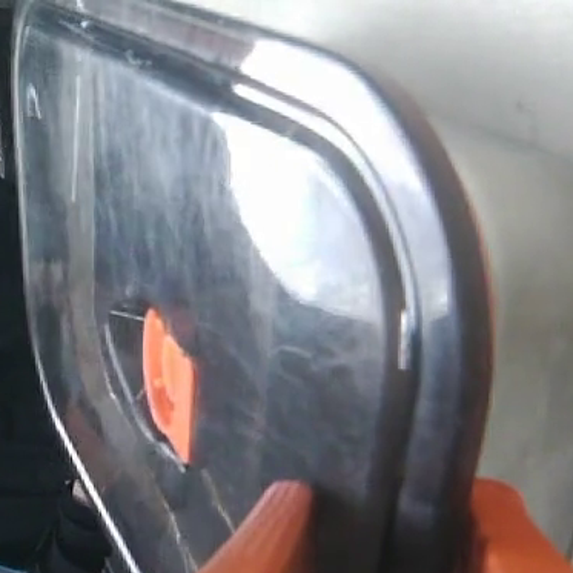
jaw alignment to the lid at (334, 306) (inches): left: 0.3, up: 1.5
